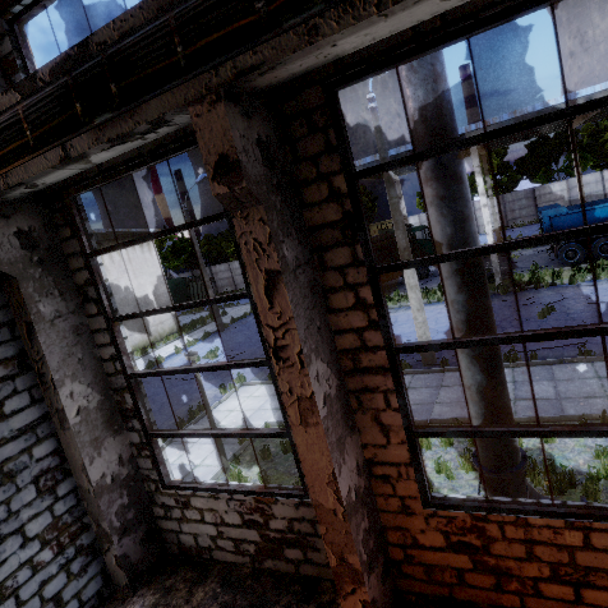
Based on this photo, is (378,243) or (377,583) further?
(378,243)

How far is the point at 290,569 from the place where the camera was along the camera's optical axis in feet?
21.2

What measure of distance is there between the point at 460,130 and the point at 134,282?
2331 centimetres

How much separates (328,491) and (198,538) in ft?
12.4

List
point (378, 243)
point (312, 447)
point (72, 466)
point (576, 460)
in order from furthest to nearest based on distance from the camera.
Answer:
point (378, 243)
point (576, 460)
point (72, 466)
point (312, 447)

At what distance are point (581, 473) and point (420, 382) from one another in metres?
5.57

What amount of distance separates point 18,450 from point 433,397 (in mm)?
9436

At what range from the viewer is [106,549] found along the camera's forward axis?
703 cm

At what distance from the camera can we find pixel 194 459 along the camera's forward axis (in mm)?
11935

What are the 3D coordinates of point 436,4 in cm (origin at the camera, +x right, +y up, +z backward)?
(102, 231, -299)

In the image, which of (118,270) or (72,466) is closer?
(72,466)

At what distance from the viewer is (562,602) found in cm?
467

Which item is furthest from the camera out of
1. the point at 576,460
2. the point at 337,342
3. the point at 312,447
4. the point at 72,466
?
the point at 576,460

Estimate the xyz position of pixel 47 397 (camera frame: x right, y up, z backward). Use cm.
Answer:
(-391, -142, -657)

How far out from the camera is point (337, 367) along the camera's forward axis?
4.97m

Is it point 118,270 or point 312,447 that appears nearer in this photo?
point 312,447

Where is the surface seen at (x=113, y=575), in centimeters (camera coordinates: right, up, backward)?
(-313, -446, -716)

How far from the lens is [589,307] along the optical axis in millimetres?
14928

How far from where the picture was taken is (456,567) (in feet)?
16.9

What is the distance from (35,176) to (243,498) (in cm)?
531

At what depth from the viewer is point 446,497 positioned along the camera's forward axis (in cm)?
511

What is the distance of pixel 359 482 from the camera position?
5.05m

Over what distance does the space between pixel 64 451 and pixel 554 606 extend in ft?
23.2
